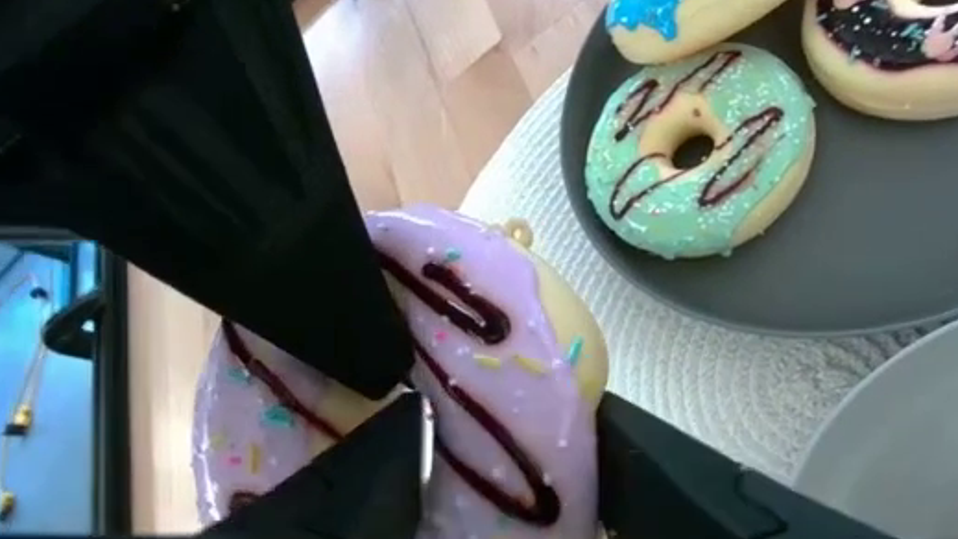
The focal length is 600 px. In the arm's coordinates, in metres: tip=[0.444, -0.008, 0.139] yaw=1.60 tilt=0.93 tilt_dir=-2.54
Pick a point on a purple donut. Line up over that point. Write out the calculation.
Purple donut: pixel (471, 418)
Where the gripper would land: (512, 417)
Gap right in the picture ≈ 0.001 m
Gap up in the picture ≈ -0.003 m
Picture right, in the arm's axes = (cos(yaw), sin(yaw)) = (cos(1.60), sin(1.60)) = (-0.029, 1.000)
Picture up, in the arm's axes = (-sin(yaw), cos(yaw)) = (-1.000, -0.029)
Move = gap right × picture right + gap up × picture up = 0.001 × (-0.029, 1.000) + (-0.003) × (-1.000, -0.029) = (0.003, 0.001) m
Target = tip + move = (0.444, -0.008) + (0.003, 0.001) = (0.447, -0.007) m
Distance to move = √(0.003² + 0.001²) = 0.003 m
Lined up before moving (within 0.02 m)? 0.003 < 0.02, so yes
